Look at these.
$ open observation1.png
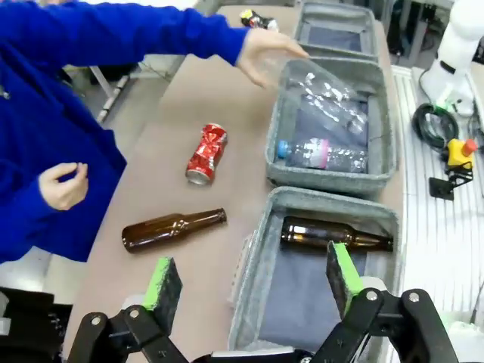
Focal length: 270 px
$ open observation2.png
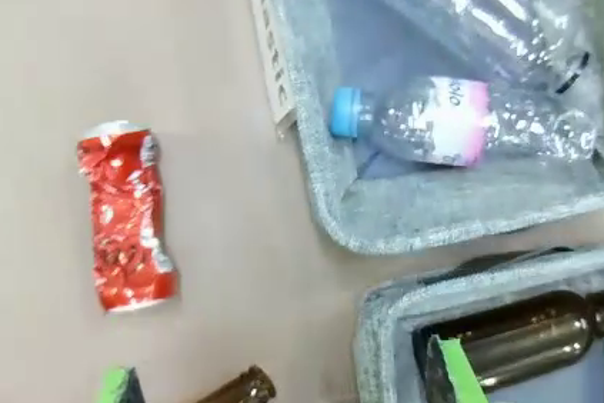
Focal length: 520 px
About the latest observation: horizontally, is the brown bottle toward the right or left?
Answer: right
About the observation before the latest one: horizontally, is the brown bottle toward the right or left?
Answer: left
